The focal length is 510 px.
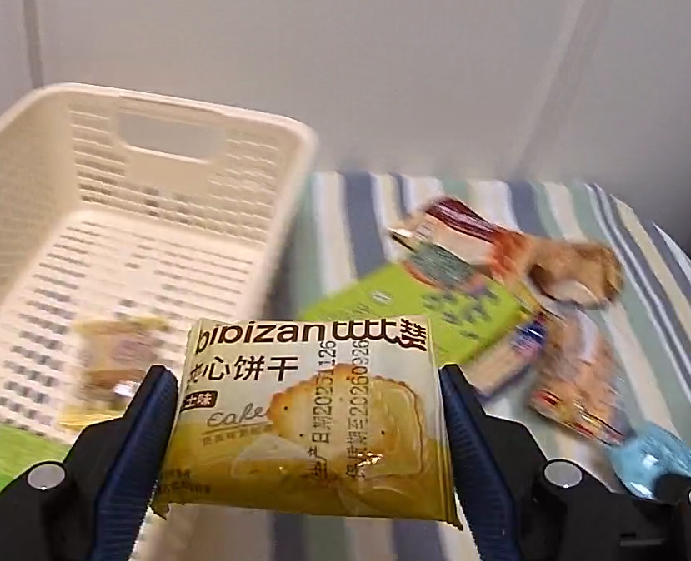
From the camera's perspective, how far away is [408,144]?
441 mm

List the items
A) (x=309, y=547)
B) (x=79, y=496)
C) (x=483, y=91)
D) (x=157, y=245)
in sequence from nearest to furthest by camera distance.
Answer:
(x=79, y=496), (x=309, y=547), (x=157, y=245), (x=483, y=91)

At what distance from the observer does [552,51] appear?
396 mm

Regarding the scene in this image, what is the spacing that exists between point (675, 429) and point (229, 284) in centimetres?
35.9

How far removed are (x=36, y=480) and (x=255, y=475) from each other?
4.1 centimetres

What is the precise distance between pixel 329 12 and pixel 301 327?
302mm

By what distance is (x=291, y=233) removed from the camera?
390mm

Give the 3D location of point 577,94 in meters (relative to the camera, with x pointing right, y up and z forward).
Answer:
(0.226, 0.174, 0.435)

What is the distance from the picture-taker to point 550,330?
0.326m

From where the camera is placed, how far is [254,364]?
11.1 centimetres

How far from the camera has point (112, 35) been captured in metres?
0.310

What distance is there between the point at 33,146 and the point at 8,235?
64 mm

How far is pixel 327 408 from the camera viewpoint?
0.332ft

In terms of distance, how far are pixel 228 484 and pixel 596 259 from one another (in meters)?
0.384

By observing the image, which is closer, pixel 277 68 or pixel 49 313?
pixel 49 313

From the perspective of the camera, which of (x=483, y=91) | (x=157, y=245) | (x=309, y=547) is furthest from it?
(x=483, y=91)

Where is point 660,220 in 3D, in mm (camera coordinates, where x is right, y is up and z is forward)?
(435, 75, 608)

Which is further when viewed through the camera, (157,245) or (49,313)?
(157,245)

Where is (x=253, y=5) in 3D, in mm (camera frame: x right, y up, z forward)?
(-62, 194, 322)

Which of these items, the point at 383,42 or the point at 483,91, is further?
the point at 483,91

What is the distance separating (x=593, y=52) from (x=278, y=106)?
0.294 m

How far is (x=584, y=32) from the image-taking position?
0.385m

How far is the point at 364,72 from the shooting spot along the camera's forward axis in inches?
15.02
